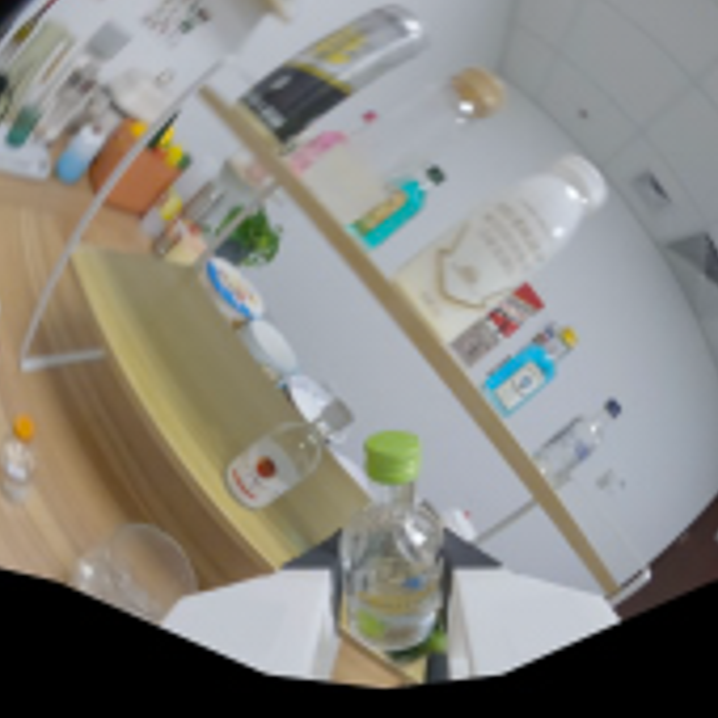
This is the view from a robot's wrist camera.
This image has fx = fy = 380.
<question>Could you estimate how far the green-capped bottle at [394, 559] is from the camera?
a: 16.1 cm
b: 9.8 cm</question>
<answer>b</answer>
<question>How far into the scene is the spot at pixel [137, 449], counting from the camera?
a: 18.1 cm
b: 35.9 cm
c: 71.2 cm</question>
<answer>b</answer>
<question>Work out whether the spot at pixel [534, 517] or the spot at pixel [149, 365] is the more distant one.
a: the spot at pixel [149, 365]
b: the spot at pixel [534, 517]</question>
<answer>b</answer>
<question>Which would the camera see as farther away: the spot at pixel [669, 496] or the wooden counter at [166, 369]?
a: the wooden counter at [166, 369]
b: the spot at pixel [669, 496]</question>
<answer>b</answer>
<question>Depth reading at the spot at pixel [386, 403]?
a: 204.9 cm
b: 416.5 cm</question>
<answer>a</answer>
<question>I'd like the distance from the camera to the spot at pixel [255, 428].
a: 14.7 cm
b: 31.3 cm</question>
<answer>b</answer>
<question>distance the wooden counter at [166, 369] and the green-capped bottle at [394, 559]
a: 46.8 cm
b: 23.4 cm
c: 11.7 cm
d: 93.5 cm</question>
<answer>b</answer>
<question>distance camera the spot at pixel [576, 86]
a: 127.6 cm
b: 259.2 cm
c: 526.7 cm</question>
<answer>a</answer>
